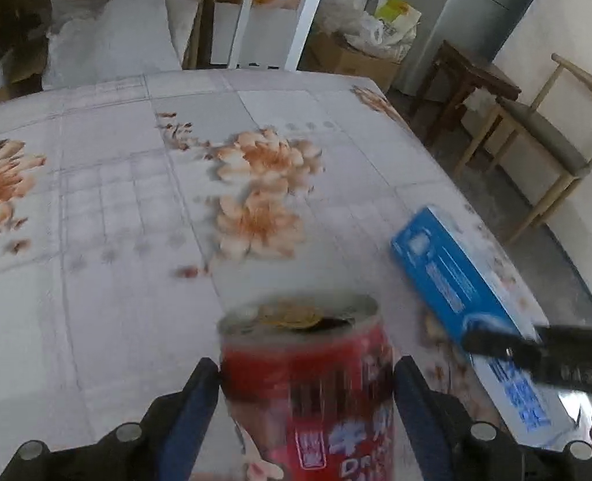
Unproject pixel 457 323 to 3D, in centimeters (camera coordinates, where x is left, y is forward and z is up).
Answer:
(-11.7, 23.4, -5.8)

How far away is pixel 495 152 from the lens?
5.076ft

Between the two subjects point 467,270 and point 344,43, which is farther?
point 344,43

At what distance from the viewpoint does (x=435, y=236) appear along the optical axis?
0.249 meters

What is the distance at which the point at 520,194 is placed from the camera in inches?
58.55

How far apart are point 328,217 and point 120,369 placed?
0.199 m

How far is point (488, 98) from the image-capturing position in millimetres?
1220

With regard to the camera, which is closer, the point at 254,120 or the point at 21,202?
the point at 21,202

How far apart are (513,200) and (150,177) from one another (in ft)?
5.318

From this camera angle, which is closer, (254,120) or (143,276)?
(143,276)

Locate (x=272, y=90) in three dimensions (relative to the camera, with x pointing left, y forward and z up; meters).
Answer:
(0.031, 0.422, 0.191)

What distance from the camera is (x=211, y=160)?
308 mm

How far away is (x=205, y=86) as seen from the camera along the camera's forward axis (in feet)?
1.292

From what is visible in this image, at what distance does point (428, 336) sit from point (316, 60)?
1472 mm

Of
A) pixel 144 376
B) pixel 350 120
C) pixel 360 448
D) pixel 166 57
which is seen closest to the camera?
pixel 360 448

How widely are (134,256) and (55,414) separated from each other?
0.118m

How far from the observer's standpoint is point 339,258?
0.270m

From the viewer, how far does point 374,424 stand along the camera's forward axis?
0.316ft

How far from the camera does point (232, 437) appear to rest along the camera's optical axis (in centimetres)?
16.6

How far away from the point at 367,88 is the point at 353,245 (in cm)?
33.6

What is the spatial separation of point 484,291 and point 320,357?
0.177 meters

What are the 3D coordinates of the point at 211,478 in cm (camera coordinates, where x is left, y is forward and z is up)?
(4.5, 14.9, -12.1)

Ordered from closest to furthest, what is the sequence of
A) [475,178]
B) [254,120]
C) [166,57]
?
[254,120], [166,57], [475,178]
